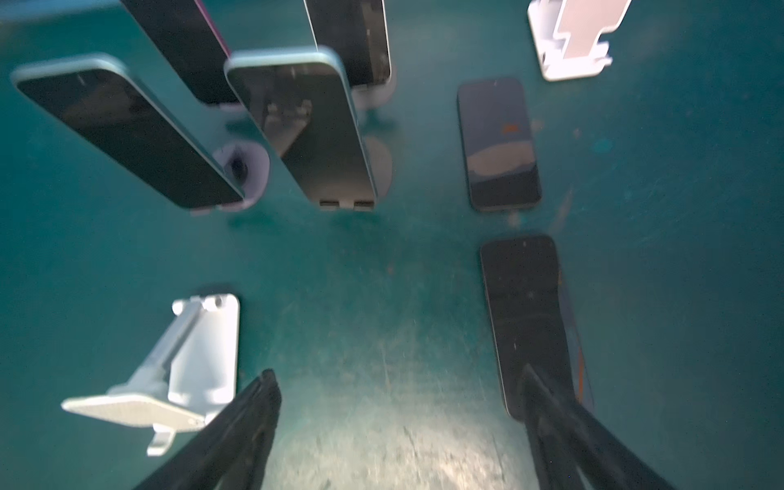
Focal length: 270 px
Q: how far away is the dark phone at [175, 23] from the gripper's fingertips in x, y and z? use centimetres and camera axes x right, y down, z forward, measuring from the fingertips.
A: (-20.8, -23.1, 16.7)
